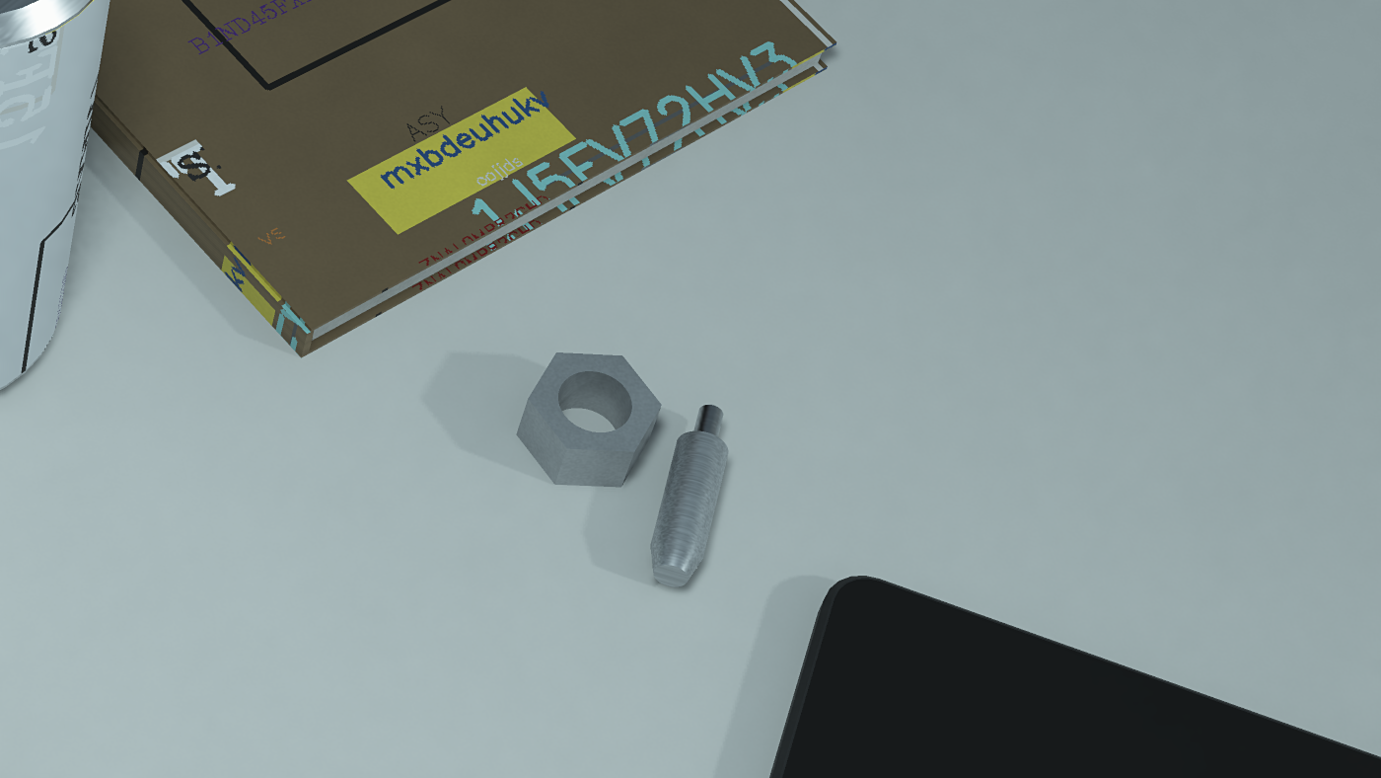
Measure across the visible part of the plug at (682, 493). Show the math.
Real size ~ 1.1 cm
Edges: (665, 489), (716, 501)
Apparent size = sqrt((716 - 665)**2 + (501 - 489)**2) = 52 px
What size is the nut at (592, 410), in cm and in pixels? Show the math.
Real size ~ 3.2 cm
Edges: (552, 480), (624, 357)
Apparent size = sqrt((624 - 552)**2 + (480 - 357)**2) = 143 px
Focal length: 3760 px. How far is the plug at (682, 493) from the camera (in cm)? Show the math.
Distance from the camera = focal length * real size / apparent size = 3760 * 1.1 / 52 = 79.5 cm
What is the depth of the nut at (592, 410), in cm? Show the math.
Distance from the camera = focal length * real size / apparent size = 3760 * 3.2 / 143 = 84.1 cm
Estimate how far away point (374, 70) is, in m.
0.856
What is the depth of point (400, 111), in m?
0.851
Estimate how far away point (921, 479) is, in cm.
83.4
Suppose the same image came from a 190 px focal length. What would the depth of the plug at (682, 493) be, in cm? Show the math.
Distance from the camera = focal length * real size / apparent size = 190 * 1.1 / 52 = 4.0 cm
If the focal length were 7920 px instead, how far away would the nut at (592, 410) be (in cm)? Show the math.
Distance from the camera = focal length * real size / apparent size = 7920 * 3.2 / 143 = 177.2 cm
